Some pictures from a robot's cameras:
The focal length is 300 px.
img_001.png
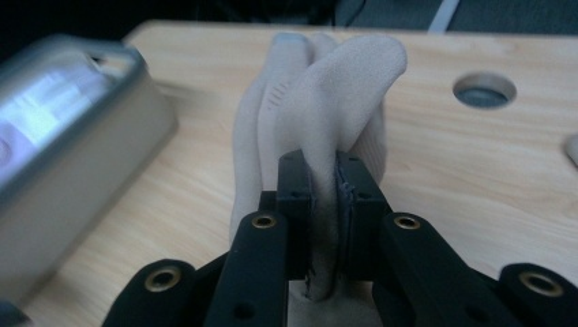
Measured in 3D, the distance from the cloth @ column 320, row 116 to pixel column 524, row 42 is 31.7 centimeters.
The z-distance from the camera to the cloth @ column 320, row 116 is 9.3 centimeters.
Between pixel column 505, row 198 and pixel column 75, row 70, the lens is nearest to pixel column 505, row 198.
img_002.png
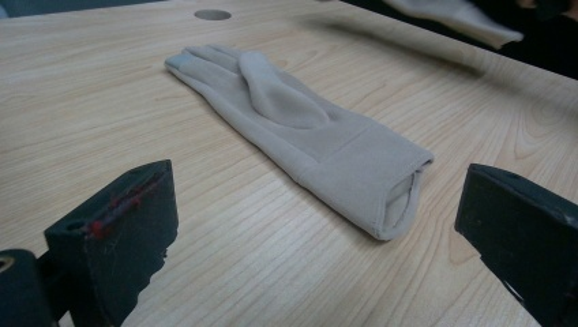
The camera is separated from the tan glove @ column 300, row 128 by 22.5 centimeters.
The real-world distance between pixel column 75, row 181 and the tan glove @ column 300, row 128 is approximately 14.6 centimeters.
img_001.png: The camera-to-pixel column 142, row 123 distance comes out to 29.5 centimeters.
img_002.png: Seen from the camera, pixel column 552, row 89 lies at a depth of 33.0 centimeters.
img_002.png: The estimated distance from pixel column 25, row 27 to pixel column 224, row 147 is 29.7 centimeters.
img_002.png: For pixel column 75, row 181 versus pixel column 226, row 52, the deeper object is pixel column 226, row 52.
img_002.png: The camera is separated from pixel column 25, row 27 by 31.4 centimeters.
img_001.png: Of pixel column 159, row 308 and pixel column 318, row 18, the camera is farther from pixel column 318, row 18.
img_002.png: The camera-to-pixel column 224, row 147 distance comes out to 19.9 centimeters.
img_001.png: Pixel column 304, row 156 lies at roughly 9.8 centimeters from the camera.
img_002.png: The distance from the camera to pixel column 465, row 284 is 14.1 centimeters.
